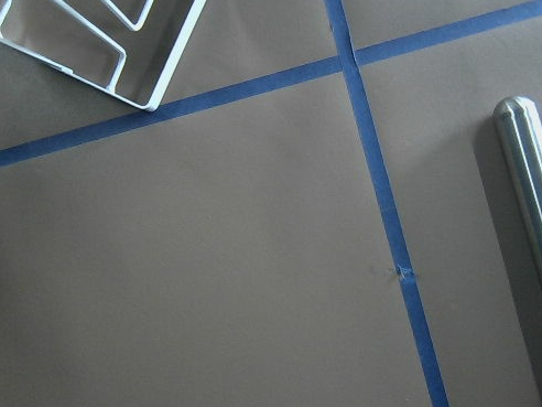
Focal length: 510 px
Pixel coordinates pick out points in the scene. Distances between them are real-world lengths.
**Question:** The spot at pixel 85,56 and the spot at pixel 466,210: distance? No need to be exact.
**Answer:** 249 millimeters

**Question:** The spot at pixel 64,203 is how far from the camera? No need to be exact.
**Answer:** 323 millimeters

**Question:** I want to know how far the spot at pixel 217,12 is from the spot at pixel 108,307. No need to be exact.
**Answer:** 192 millimeters

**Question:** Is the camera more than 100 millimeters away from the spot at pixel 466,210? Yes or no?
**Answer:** Yes

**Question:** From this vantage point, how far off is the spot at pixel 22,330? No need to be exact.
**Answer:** 328 millimeters

